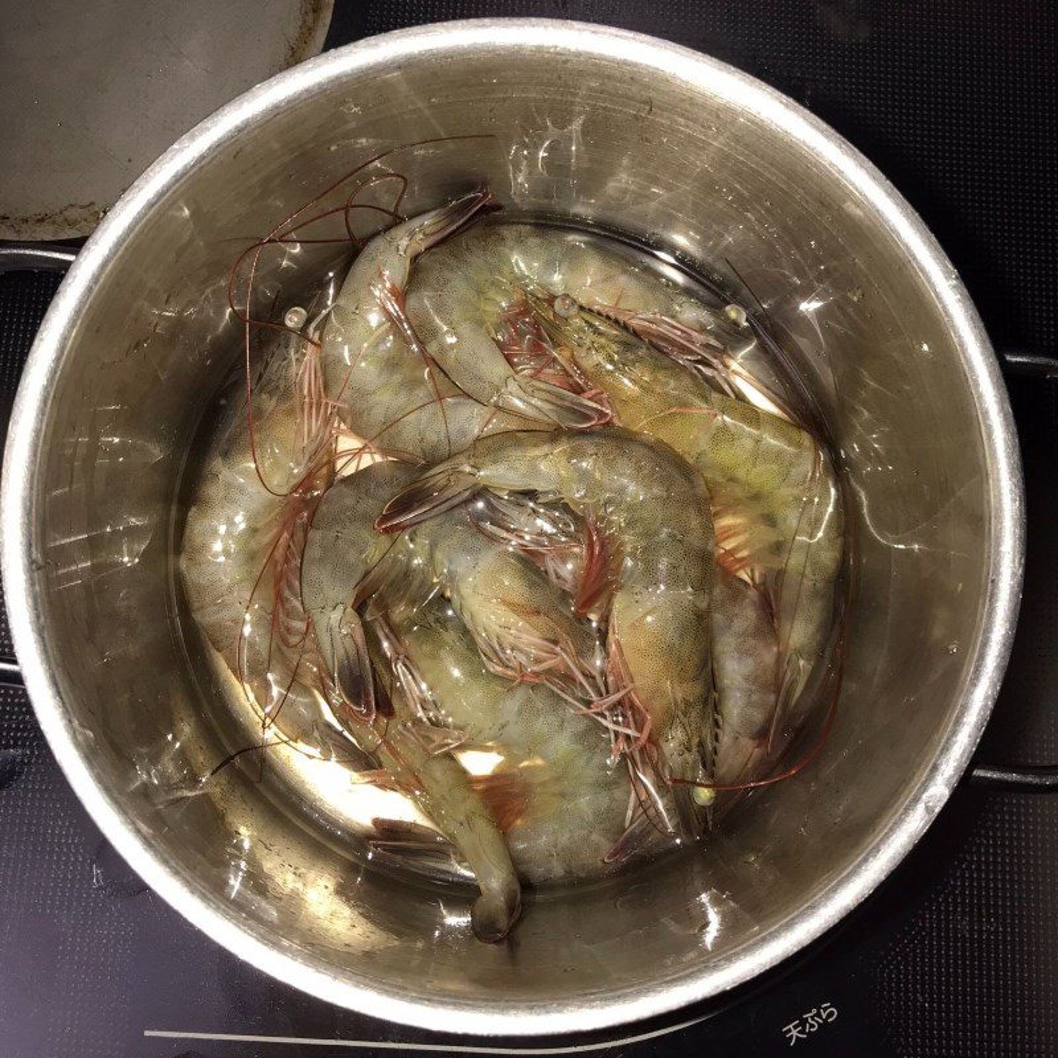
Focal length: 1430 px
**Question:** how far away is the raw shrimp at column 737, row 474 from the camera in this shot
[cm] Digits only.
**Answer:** 31.0

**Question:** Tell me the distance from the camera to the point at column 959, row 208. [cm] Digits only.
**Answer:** 31.5

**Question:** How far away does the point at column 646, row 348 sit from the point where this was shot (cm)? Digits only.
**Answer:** 31.4

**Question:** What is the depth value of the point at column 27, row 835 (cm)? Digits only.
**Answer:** 29.6

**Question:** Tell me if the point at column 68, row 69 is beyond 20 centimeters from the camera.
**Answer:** yes

